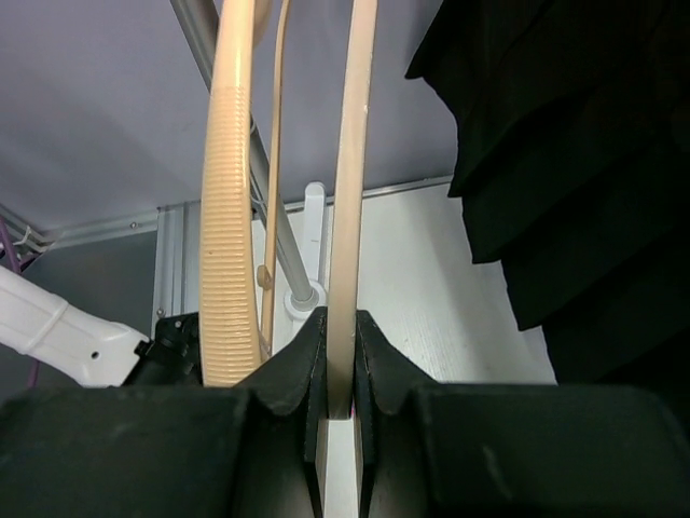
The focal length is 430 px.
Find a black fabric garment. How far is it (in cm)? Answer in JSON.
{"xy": [636, 202], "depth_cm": 25.0}
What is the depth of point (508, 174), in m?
0.376
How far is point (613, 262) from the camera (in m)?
0.281
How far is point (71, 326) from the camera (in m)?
0.360
